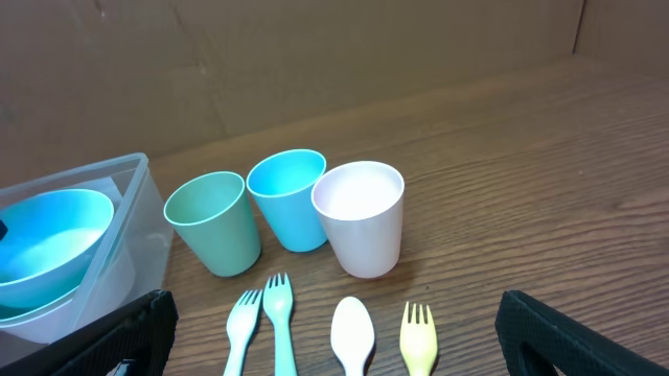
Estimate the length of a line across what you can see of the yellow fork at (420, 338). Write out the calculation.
Actual size ≈ 2.5 cm
Opposite edges: (400, 338), (436, 338)
Size in the image = 436 − 400 = 36 px
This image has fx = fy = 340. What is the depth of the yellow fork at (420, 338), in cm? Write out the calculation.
Depth = focal length × actual size ÷ size in the image = 340 × 2.5 ÷ 36 = 23.6 cm
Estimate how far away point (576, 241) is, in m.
0.29
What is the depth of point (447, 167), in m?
0.42
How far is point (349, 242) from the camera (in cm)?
26.7
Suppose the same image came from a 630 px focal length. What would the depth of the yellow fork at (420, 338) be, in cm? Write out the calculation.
Depth = focal length × actual size ÷ size in the image = 630 × 2.5 ÷ 36 = 43.8 cm
